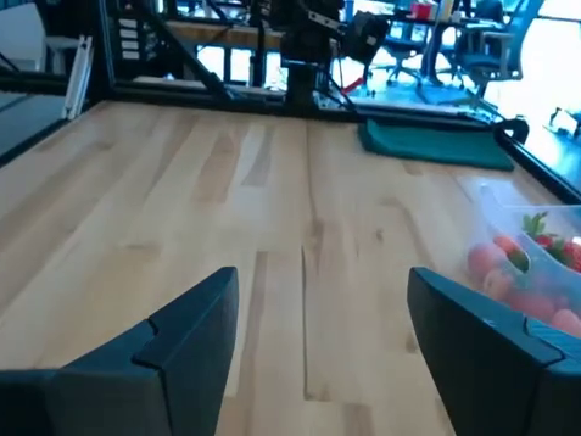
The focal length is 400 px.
the surface at (546,94) distance from lens:
389.7 cm
the surface at (524,414) camera depth:
6.3 cm
lens-to-surface at (398,298) distance:
34.2 cm
the surface at (118,152) distance from viewpoint:
54.3 cm
depth to the surface at (40,222):
39.2 cm
closer to viewer the surface at (489,322) vs the surface at (370,222):
The surface at (489,322)
distance between the surface at (398,298) and the surface at (40,222):
35.0 cm
measured distance the surface at (370,222) to the surface at (118,152):
35.1 cm
